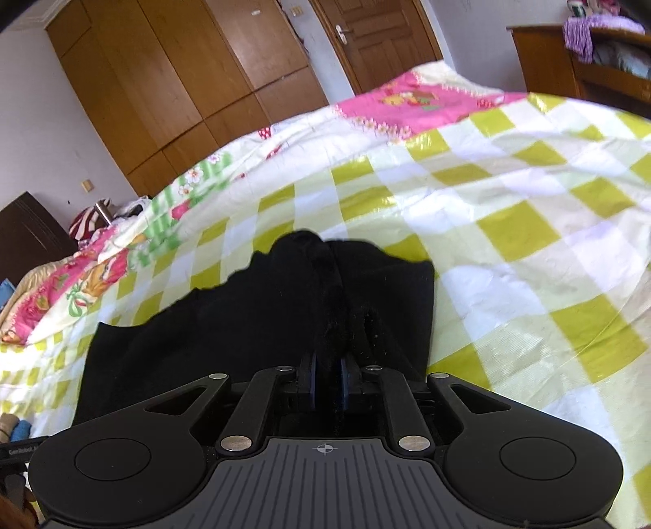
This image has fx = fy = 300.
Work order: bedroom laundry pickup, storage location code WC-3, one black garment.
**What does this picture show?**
A black cloth lies on a bed with a checked cover in a bedroom, with a black gripper in the foreground and wooden cabinets and a door behind.

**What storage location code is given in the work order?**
WC-3

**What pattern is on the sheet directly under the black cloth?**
It has a yellow-green and white checked pattern.

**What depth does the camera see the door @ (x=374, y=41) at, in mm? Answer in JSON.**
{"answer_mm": 1956}

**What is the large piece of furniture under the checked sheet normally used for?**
Sleeping or resting

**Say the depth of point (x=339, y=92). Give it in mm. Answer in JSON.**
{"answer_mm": 2251}

